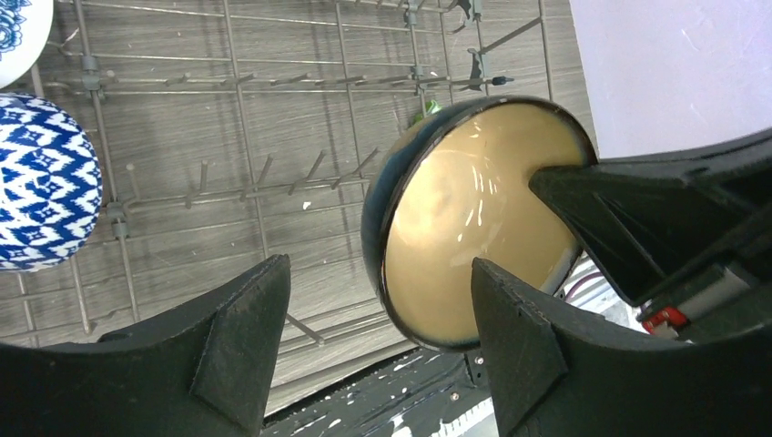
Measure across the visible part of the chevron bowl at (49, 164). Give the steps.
Physical span ≈ 10.1 cm
Edge pixels: (50, 103), (50, 266)
Apparent span = 266 − 103 = 163 px
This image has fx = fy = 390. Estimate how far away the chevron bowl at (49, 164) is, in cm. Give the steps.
Depth = focal length × physical span / apparent span = 390 × 10.1 / 163 = 24.2 cm
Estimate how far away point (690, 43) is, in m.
0.531
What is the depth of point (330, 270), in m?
0.423
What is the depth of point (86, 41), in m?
0.328
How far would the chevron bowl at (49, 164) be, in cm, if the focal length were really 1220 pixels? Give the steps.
Depth = focal length × physical span / apparent span = 1220 × 10.1 / 163 = 75.6 cm
